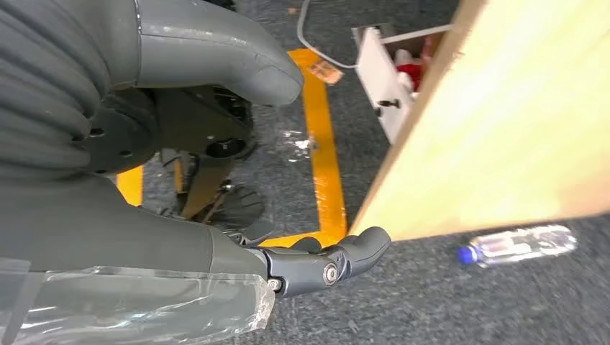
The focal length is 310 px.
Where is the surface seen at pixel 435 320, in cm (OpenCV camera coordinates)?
(28.5, 31.1, 66.6)

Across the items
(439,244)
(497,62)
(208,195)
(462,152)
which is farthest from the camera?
(439,244)

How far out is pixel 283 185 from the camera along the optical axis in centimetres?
78.8

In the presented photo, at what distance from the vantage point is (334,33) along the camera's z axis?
0.968 m

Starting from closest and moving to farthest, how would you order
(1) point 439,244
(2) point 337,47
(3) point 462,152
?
(3) point 462,152
(1) point 439,244
(2) point 337,47

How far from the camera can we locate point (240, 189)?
783mm

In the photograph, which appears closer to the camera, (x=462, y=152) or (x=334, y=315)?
(x=462, y=152)

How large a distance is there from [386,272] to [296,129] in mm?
429

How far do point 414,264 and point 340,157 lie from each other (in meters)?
0.314

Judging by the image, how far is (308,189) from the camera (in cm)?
78.4

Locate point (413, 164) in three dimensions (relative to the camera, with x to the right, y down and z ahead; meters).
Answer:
(0.104, -0.011, 0.294)

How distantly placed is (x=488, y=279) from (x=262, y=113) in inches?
27.29

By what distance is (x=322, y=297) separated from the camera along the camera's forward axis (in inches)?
27.22

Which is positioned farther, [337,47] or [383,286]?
[337,47]

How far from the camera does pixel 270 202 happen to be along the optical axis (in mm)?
774

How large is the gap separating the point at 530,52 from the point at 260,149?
27.83 inches

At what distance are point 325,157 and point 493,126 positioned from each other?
1.913 feet

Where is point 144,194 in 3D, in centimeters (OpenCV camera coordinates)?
(-40.9, 4.6, 78.9)

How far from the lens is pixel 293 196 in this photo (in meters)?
0.777

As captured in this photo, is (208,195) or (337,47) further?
(337,47)

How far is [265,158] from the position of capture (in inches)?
32.17

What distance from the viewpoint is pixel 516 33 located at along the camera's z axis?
0.146 m

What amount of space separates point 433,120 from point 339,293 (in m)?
0.565
